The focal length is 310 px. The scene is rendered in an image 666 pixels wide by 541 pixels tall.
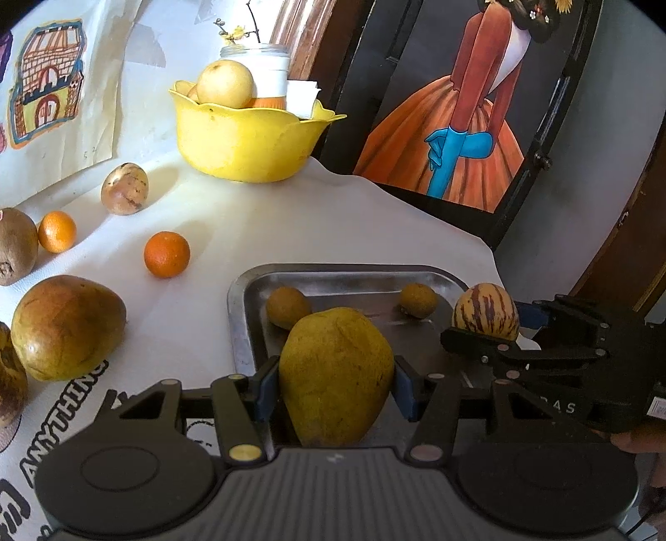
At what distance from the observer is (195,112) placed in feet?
0.796

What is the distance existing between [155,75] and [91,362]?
330mm

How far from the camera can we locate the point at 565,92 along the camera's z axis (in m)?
0.690

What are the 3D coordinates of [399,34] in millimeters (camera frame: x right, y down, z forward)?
(139, -552, 490)

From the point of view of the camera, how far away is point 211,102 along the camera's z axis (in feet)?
0.745

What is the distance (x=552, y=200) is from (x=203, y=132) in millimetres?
1349

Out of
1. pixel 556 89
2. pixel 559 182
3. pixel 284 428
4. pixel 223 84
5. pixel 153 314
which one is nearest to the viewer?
pixel 284 428

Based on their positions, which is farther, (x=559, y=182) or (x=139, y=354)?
(x=559, y=182)

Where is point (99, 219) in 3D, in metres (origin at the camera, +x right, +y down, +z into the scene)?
(-0.210, -0.061, 0.210)

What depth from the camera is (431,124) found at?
0.678 metres

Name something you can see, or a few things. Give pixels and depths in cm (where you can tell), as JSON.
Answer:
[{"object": "steel tray", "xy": [346, 278], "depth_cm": 23.7}, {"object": "yellow mango", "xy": [335, 375], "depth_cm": 11.8}, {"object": "yellow bowl", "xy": [246, 137], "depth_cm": 26.6}, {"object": "kiwi", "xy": [15, 246]}, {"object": "small striped melon", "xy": [125, 189], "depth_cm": 20.7}]

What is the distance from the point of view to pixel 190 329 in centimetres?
17.0

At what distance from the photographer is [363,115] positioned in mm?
618

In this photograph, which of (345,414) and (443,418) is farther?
(345,414)

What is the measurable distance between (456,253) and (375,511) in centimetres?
37.3

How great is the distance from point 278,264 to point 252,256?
0.032m

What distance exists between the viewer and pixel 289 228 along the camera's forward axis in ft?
0.945

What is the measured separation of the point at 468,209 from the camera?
93.5 centimetres
